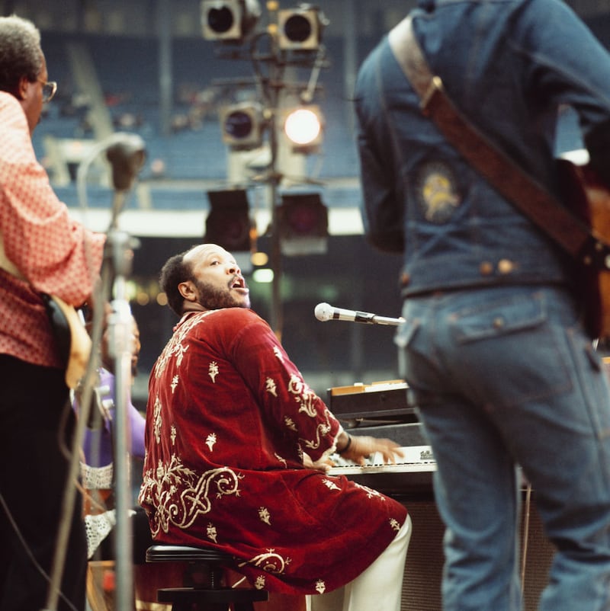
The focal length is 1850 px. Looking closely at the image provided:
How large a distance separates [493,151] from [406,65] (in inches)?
12.2

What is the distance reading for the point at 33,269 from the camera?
4105 millimetres

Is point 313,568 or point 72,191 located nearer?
point 313,568

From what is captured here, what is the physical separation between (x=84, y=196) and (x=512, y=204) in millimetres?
937

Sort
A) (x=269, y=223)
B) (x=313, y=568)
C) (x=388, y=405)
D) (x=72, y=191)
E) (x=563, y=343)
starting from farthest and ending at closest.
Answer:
(x=72, y=191), (x=269, y=223), (x=388, y=405), (x=313, y=568), (x=563, y=343)

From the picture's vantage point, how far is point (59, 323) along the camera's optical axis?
163 inches

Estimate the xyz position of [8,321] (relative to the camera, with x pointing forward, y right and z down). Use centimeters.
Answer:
(425, -68, 4)

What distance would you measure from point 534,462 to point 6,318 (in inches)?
58.3

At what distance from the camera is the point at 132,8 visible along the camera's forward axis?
30.5 meters

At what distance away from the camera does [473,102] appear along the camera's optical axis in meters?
3.42

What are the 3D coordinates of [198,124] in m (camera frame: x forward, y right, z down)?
(30.34, -1.75, -2.97)

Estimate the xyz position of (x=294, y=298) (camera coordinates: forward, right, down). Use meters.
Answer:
(27.89, -0.16, -0.11)

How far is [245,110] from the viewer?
1439cm

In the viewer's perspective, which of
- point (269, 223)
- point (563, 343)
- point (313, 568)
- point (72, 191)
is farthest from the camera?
point (72, 191)

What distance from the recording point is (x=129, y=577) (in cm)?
339

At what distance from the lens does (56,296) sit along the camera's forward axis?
4160mm

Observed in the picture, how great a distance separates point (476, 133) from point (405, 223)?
1.08ft

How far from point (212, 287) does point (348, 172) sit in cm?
2215

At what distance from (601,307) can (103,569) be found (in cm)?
515

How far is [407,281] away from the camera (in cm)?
357

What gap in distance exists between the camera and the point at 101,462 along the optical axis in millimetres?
7797

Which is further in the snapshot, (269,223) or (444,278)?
(269,223)

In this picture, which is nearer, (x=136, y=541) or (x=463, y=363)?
(x=463, y=363)
